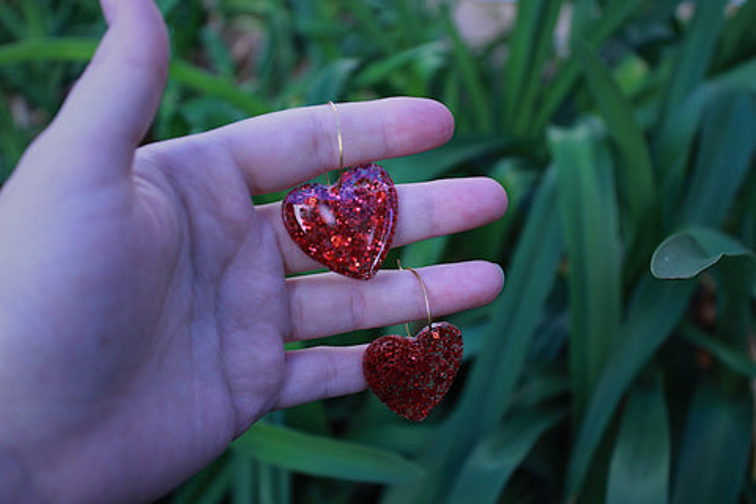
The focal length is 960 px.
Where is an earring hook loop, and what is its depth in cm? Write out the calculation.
Pixel: (422, 295)
Edges: (400, 260), (429, 326)
Size in pixels = √((429 - 400)² + (326 - 260)²) = 72 px
Actual size ≈ 2.1 cm
Depth = focal length × actual size / size in pixels = 960 × 2.1 / 72 = 28.0 cm
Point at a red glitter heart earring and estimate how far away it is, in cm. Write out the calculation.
Pixel: (345, 218)
Edges: (333, 103), (340, 273)
Size in pixels = √((340 - 333)² + (273 - 103)²) = 170 px
Actual size ≈ 4.7 cm
Depth = focal length × actual size / size in pixels = 960 × 4.7 / 170 = 26.5 cm
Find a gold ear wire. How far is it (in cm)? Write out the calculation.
Pixel: (337, 137)
Edges: (329, 183), (331, 101)
Size in pixels = √((331 - 329)² + (183 - 101)²) = 82 px
Actual size ≈ 2.3 cm
Depth = focal length × actual size / size in pixels = 960 × 2.3 / 82 = 26.9 cm
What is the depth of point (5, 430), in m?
0.222
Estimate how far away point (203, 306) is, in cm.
25.3
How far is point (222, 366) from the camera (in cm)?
25.5
